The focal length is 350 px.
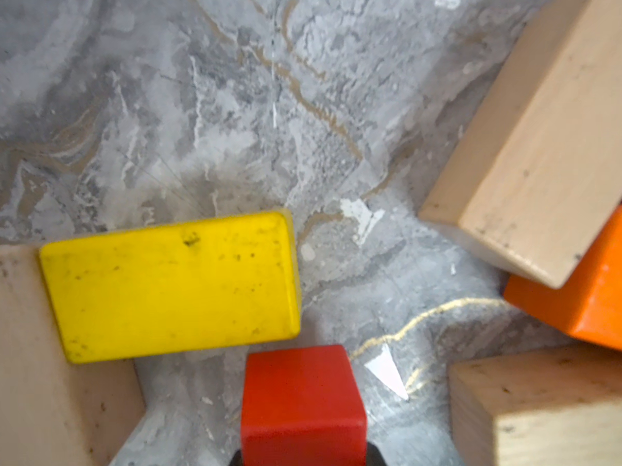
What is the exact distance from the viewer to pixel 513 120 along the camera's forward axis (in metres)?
0.077

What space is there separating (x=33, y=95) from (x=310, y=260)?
89mm

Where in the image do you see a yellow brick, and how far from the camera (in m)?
[173,287], 0.079 m

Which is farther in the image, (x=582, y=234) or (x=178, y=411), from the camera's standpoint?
(x=178, y=411)

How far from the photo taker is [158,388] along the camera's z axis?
0.355ft

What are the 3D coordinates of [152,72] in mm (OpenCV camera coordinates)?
(-44, -41, 99)

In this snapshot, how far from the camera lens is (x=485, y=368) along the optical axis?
10.3 cm

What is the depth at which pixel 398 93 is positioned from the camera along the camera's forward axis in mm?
101

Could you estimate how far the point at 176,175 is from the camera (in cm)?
10.2

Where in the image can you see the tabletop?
(88, 84)

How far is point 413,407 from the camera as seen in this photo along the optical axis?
11.1 cm

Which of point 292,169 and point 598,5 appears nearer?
point 598,5

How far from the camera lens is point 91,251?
7.8 centimetres

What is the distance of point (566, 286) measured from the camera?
0.083 m

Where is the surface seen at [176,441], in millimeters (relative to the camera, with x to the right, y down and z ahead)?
(-45, 66, 110)

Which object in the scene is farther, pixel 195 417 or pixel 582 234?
pixel 195 417

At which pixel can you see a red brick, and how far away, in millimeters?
(302,398), 77 millimeters

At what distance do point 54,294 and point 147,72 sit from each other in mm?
60

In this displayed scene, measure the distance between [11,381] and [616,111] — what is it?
0.477 ft

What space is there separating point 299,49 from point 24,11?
0.244ft
